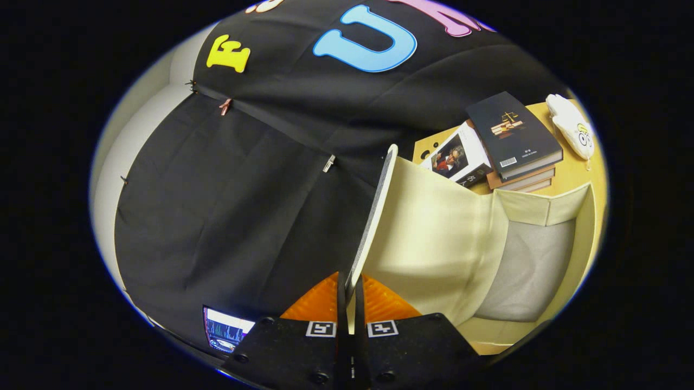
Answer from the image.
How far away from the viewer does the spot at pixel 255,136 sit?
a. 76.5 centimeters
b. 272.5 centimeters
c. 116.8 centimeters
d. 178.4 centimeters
a. 76.5 centimeters
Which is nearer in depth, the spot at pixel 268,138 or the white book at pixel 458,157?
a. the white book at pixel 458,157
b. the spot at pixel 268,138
a. the white book at pixel 458,157
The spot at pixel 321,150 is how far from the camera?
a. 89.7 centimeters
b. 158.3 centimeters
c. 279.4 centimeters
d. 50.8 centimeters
a. 89.7 centimeters
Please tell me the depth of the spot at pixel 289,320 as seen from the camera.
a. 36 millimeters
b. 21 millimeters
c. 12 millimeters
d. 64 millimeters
d. 64 millimeters
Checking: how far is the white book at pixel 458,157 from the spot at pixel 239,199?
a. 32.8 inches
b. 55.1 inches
a. 32.8 inches
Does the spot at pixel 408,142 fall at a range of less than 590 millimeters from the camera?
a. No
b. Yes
a. No
